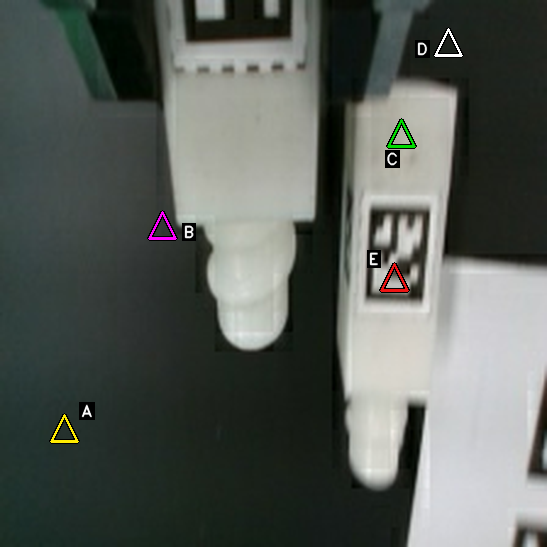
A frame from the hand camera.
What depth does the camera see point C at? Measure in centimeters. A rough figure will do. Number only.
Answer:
12
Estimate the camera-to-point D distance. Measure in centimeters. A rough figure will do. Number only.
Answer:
14
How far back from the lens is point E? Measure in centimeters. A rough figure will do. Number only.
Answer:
13
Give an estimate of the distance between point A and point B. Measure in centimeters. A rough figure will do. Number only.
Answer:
8
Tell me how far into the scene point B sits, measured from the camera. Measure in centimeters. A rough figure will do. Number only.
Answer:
17
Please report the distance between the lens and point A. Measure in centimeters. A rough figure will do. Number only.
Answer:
19
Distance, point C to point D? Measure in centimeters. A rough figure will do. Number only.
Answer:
4
